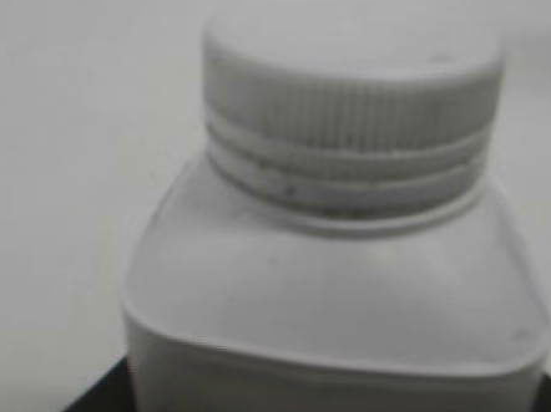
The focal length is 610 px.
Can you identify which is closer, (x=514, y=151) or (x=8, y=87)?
(x=514, y=151)

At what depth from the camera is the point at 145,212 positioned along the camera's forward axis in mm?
264

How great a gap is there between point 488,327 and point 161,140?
18.2 centimetres

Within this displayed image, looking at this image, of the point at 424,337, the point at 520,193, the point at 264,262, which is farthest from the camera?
the point at 520,193

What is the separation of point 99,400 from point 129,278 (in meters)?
0.10

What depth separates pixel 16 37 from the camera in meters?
0.43

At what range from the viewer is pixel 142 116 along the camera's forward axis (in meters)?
0.34

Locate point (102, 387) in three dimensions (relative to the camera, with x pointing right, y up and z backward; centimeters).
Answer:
(-3.6, -3.8, -13.4)

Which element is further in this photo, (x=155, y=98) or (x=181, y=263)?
(x=155, y=98)

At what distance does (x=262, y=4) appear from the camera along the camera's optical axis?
1.637ft

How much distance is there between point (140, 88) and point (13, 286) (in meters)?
0.17

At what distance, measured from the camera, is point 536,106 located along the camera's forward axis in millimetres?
359

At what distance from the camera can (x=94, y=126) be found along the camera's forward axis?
326mm

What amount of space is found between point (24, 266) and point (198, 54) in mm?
221

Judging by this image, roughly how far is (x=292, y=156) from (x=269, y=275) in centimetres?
9.3

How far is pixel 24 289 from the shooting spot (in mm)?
225

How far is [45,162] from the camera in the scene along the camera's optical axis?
29.5 cm

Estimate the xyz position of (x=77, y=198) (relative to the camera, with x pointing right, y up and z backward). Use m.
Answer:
(-0.085, 0.003, -0.272)

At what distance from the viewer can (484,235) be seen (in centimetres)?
26.7

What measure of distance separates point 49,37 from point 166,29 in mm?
80

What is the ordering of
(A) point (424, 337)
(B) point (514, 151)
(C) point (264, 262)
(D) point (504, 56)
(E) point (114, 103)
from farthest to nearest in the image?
(D) point (504, 56), (E) point (114, 103), (B) point (514, 151), (C) point (264, 262), (A) point (424, 337)

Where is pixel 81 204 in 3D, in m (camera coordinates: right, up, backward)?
(-0.083, 0.001, -0.268)

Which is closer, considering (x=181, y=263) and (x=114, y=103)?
(x=181, y=263)
